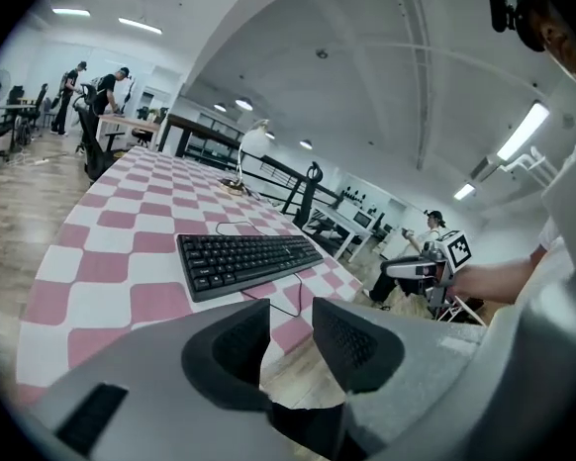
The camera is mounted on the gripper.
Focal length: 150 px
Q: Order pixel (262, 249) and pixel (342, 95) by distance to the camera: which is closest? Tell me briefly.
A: It's pixel (262, 249).
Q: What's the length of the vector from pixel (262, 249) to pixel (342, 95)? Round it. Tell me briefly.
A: Around 4.5 m, point to point.
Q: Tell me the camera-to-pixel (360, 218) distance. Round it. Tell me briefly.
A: Pixel (360, 218) sits about 2.2 m away.
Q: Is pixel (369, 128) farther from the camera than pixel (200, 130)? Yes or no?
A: yes
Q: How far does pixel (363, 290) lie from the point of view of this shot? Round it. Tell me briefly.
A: The camera is 2.1 m from pixel (363, 290).
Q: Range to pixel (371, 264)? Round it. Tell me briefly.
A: About 3.5 m from the camera.
